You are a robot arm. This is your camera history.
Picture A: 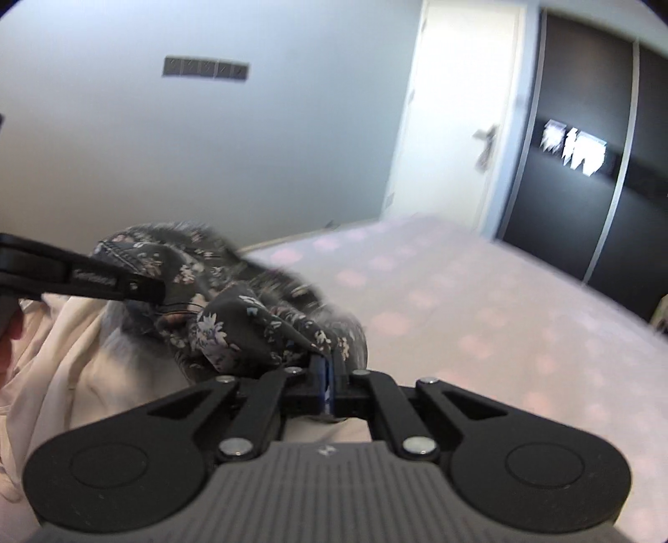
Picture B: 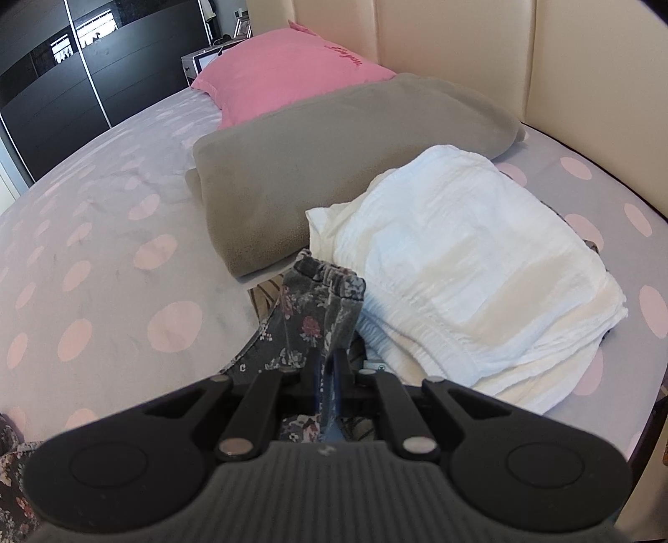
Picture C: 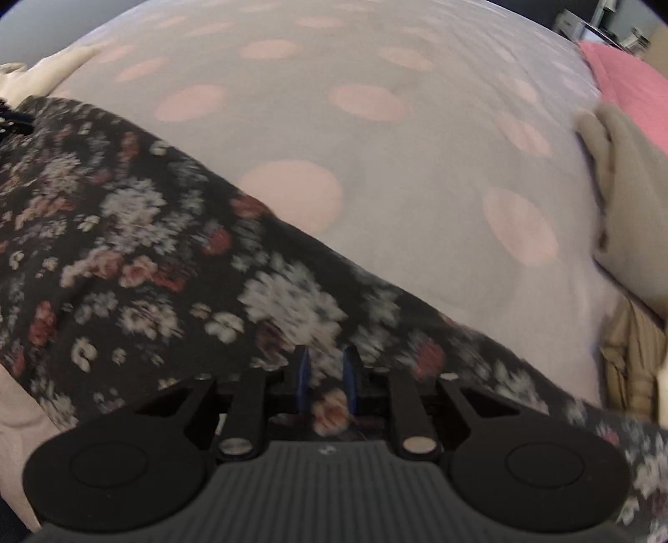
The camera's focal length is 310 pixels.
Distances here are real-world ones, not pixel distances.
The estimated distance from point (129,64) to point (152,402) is 1.6 feet.
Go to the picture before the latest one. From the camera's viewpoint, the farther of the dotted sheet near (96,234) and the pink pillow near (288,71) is the pink pillow.
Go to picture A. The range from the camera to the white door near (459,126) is 4.9 feet.
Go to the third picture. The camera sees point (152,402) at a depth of 0.2 feet.
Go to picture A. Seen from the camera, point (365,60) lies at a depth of 4.1 feet.
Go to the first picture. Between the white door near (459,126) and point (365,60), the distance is 2.1 feet.
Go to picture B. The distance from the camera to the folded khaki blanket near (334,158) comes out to 1.2 feet.
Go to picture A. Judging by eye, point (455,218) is 5.6 feet from the camera.
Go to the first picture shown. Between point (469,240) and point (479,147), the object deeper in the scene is point (479,147).
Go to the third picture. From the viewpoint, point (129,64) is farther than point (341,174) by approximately 0.3 feet.
